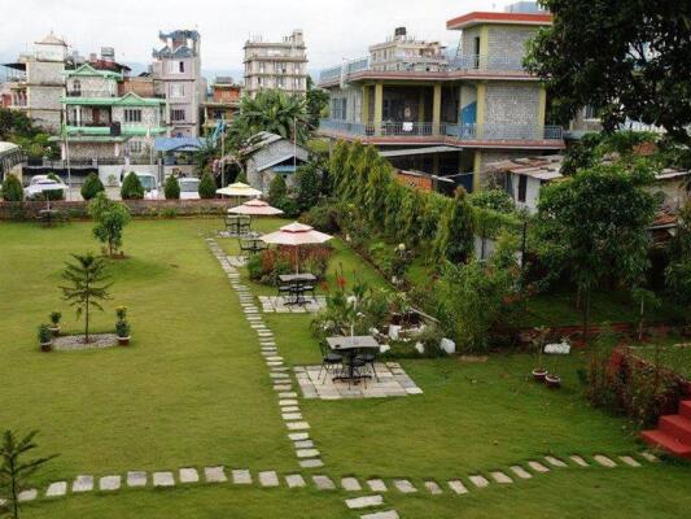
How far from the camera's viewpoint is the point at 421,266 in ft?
79.3

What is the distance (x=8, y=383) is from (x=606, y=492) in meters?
10.5

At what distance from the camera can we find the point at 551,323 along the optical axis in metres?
18.9

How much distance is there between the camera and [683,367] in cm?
1596

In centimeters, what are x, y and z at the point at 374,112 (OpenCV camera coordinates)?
(137, -707, 3772)

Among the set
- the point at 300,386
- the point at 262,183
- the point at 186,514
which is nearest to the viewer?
the point at 186,514

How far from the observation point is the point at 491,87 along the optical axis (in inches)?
1399

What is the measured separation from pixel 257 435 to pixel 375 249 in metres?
14.1

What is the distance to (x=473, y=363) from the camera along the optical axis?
1659 cm

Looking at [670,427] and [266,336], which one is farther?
[266,336]

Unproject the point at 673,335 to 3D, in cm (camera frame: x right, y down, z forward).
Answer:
(794, 184, 1924)

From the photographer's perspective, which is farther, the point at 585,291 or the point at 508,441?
the point at 585,291

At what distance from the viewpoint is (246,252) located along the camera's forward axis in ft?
93.0

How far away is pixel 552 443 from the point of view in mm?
12371

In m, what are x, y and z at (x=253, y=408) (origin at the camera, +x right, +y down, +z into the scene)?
(-1.59, 2.56, 13.49)

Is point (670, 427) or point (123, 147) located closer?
point (670, 427)

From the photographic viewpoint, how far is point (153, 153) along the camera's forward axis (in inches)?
2452

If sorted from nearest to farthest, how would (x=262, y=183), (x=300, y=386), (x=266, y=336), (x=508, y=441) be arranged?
(x=508, y=441) → (x=300, y=386) → (x=266, y=336) → (x=262, y=183)

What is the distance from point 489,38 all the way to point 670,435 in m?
25.6

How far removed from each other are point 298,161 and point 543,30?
28601 millimetres

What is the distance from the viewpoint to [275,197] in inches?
1460

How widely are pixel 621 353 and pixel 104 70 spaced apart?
236 ft

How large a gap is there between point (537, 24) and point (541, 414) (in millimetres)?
25392
